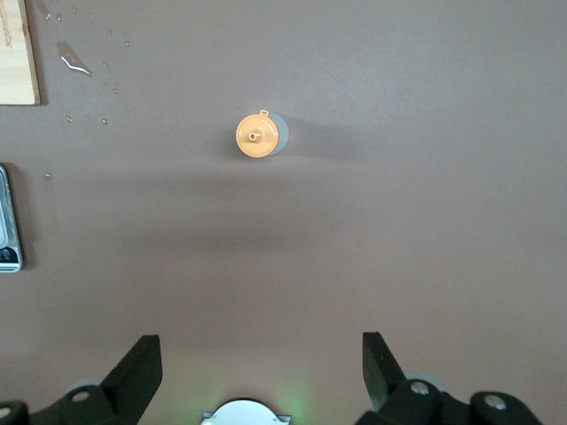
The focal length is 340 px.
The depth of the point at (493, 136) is 55.9 centimetres.
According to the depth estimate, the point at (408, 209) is 59.5 centimetres from the camera.
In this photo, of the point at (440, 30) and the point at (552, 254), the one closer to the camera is the point at (440, 30).
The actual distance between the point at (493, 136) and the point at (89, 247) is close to 73.7 centimetres.
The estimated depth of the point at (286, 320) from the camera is 65.8 centimetres.
